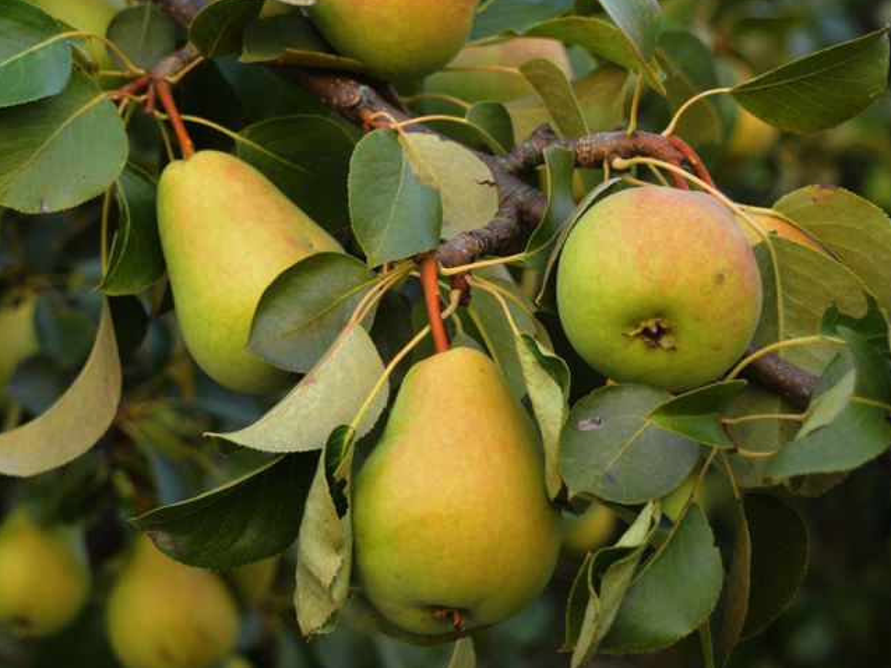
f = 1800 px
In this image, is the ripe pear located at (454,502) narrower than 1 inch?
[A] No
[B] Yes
[A]
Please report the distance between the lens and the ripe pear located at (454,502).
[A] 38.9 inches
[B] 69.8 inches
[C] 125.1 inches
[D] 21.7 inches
[D]
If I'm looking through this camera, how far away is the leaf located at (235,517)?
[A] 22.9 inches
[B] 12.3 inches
[A]
